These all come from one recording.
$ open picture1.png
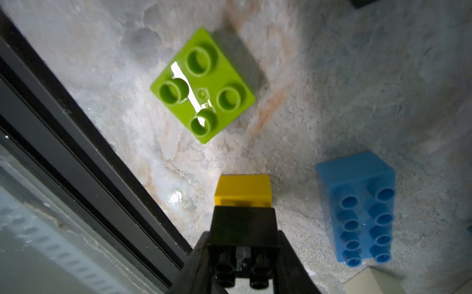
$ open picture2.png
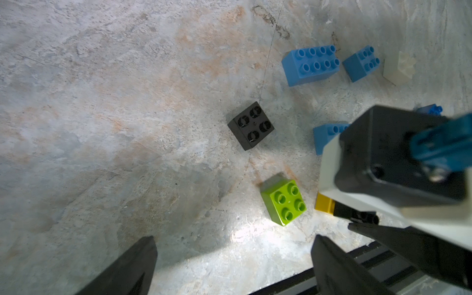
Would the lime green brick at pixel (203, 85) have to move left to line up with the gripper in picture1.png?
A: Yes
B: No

B: No

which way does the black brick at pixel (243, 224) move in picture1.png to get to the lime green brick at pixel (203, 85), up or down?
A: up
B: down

A: up

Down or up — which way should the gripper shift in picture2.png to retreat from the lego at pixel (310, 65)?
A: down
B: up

A: down

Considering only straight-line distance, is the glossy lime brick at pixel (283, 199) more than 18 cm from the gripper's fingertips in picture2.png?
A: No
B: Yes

A: No

